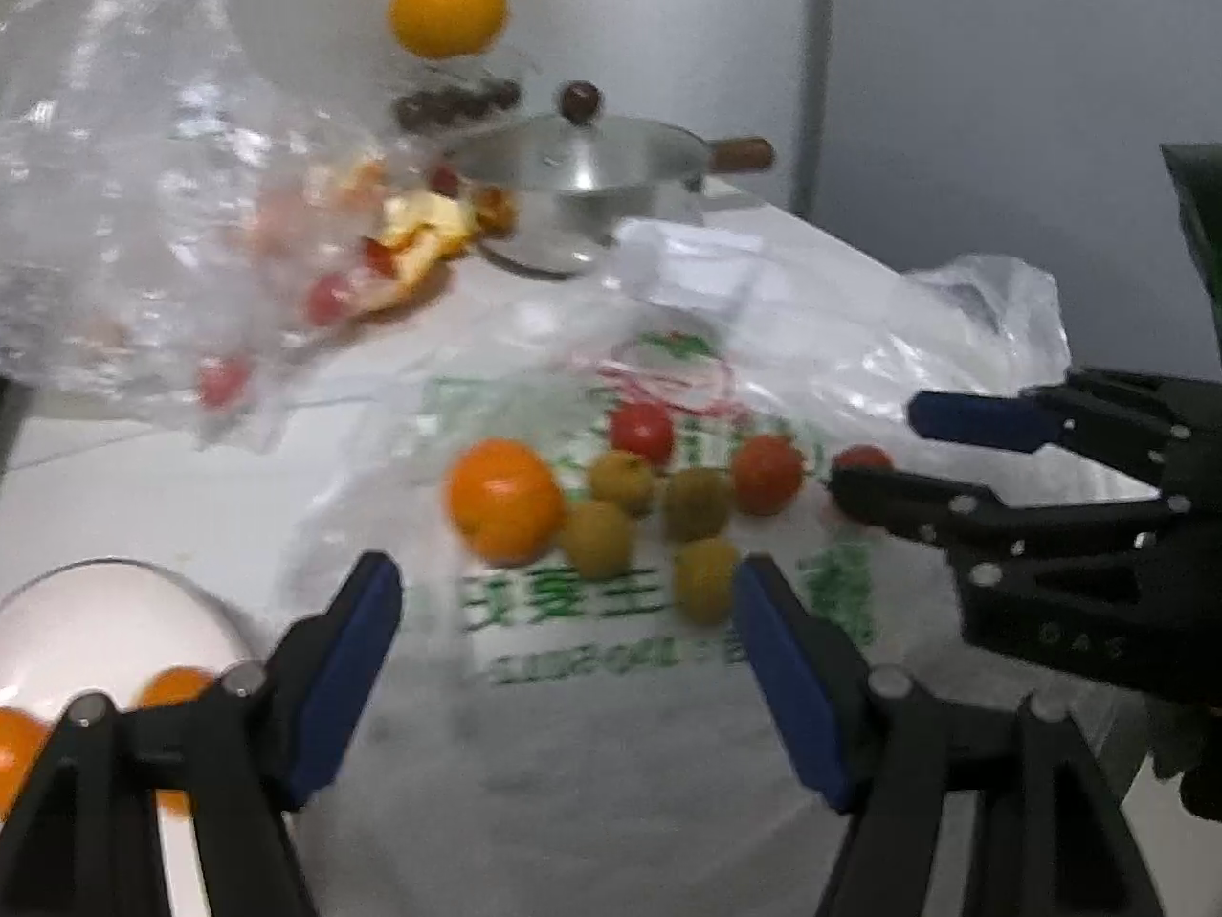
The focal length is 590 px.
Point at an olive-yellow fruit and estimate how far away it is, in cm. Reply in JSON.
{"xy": [621, 477], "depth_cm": 20.1}
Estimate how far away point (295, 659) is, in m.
0.08
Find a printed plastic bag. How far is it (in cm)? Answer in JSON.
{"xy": [567, 832], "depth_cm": 13.1}
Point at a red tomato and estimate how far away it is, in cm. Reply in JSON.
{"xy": [642, 425], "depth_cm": 21.9}
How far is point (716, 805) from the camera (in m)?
0.13
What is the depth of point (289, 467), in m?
0.24
